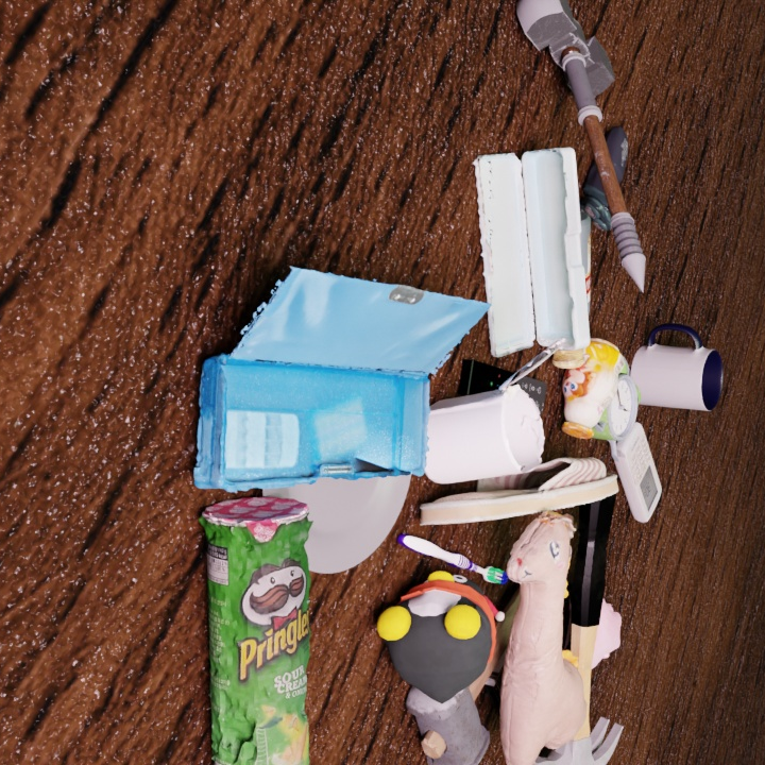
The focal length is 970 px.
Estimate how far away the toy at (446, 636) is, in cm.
86.6
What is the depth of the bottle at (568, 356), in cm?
103.4
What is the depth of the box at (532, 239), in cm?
95.5
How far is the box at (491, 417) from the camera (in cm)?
85.0
